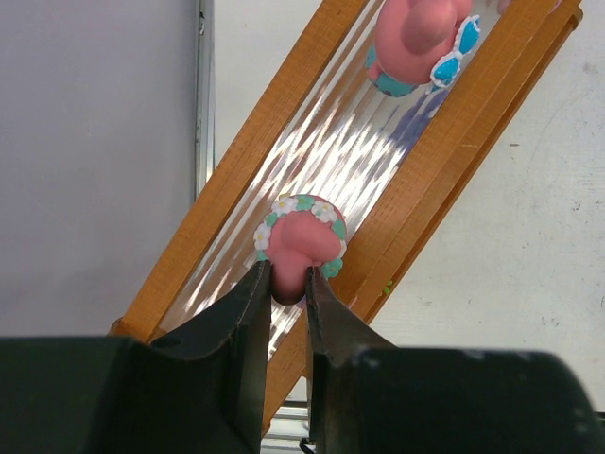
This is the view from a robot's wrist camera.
Checking: how far is the pink toy seen at (417, 30) from my camera right now? A rough figure will do.
138 millimeters

what's the side-to-side gap from the fingers to the pink toy seen at (417, 30)
A rough figure will do.
right: 48 millimeters

